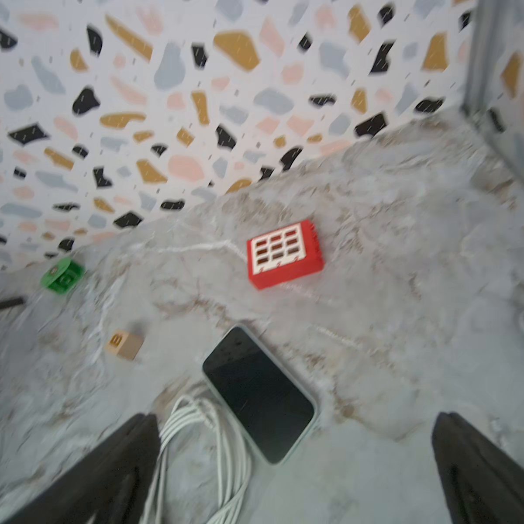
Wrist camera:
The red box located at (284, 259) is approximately 7.0 centimetres in width.
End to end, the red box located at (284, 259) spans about 9.9 centimetres.
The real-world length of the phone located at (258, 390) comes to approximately 14.7 centimetres.
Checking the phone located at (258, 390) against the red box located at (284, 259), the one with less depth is the phone.
